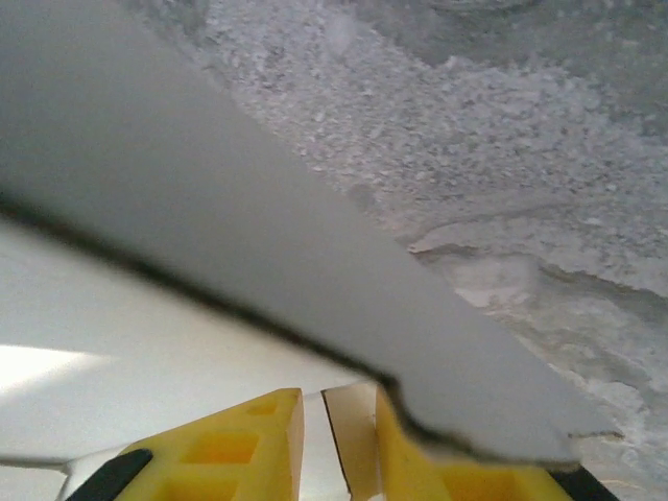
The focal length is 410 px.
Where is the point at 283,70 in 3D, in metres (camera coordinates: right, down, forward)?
(-0.019, -0.065, 0.147)

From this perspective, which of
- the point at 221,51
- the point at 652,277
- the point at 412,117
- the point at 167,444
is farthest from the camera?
the point at 221,51

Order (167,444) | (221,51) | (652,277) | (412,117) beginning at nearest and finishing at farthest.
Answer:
(167,444)
(652,277)
(412,117)
(221,51)

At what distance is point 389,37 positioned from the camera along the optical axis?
12.4 centimetres

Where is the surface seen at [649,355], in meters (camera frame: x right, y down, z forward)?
(0.080, 0.027, 0.103)

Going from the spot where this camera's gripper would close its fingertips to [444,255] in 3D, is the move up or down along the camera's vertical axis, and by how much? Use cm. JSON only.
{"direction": "up", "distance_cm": 3.4}

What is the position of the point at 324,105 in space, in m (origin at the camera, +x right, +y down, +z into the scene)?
(-0.004, -0.050, 0.141)

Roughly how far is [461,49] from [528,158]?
1.42 inches

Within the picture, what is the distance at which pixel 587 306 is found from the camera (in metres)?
0.11

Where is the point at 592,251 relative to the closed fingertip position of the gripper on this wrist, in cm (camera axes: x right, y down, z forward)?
(6.6, -3.5, 1.2)

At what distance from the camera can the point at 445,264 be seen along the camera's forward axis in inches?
5.02

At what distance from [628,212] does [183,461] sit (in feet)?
0.36

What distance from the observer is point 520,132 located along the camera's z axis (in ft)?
0.36

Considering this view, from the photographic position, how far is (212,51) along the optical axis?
16.4 cm

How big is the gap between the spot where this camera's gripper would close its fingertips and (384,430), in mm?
15

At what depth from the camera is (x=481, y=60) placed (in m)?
0.11

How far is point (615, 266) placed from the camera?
10.3 centimetres

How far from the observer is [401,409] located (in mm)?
78

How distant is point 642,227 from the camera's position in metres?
0.10

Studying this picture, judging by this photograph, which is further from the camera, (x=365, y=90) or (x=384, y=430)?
(x=365, y=90)

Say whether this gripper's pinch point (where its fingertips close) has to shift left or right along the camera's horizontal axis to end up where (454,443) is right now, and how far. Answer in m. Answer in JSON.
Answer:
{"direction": "right", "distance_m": 0.020}

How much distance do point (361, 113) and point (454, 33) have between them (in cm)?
3.6

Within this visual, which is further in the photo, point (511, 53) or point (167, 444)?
point (511, 53)

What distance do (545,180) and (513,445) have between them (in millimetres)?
72

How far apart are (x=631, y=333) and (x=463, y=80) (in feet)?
0.27

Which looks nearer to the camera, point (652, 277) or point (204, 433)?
point (204, 433)

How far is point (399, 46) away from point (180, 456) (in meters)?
0.12
